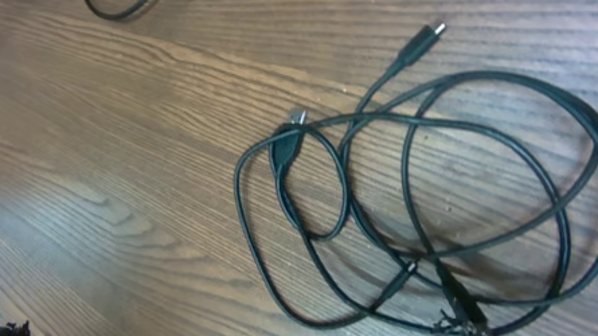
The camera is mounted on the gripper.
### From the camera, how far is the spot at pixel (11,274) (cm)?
Roughly 50.7 centimeters from the viewpoint.

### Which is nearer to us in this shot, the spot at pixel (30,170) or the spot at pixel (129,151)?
The spot at pixel (129,151) is in front.

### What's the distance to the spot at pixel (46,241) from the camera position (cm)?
I'd say 46.8 centimeters.

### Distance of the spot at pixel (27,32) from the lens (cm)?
Maybe 47.3 centimeters.

